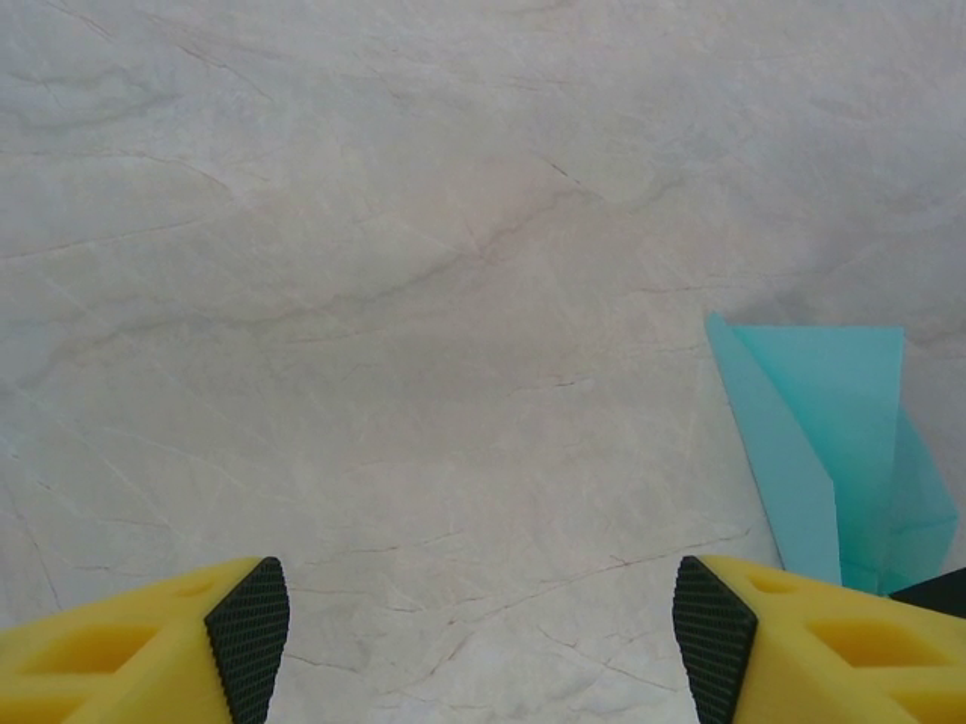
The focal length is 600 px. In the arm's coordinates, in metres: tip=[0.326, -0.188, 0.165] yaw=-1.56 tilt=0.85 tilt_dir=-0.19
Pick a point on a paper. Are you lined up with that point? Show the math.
Paper: pixel (861, 509)
Spot straight below the gripper: (394, 592)
Gap right in the image: about 0.211 m
Gap up in the image: about 0.034 m
Image right, in the arm's axes = (cos(yaw), sin(yaw)) = (cos(-1.56), sin(-1.56)) = (0.011, -1.000)
Image up, in the arm's axes = (-sin(yaw), cos(yaw)) = (1.000, 0.011)
Move = gap right * image right + gap up * image up = 0.211 * (0.011, -1.000) + 0.034 * (1.000, 0.011) = (0.036, -0.211) m
Target = tip + move = (0.326, -0.188) + (0.036, -0.211) = (0.362, -0.399) m
Length of the move = sqrt(0.036^2 + (-0.211)^2) = 0.214 m
Lined up (within 0.02 m)? 0.214 >= 0.02, so no
